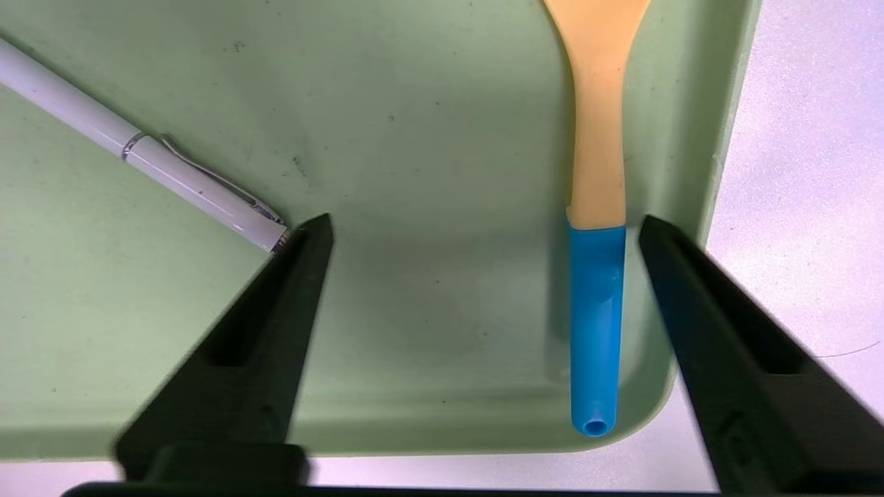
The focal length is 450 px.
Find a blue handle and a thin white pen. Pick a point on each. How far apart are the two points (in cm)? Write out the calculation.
Blue handle: pixel (597, 244), depth: about 11.8 cm
Thin white pen: pixel (235, 208), depth: about 12.6 cm
Gap across the image: about 9.9 cm
Depth gap = 12.6 - 11.8 = 0.8 cm
Straight-line distance = sqrt(gap across the image^2 + depth gap^2) = sqrt(9.9^2 + 0.8^2) = 9.9 cm
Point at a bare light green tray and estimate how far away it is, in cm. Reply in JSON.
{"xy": [382, 109], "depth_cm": 11.8}
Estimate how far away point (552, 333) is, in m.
0.153
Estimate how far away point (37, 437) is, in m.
0.194
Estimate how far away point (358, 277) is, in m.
0.145
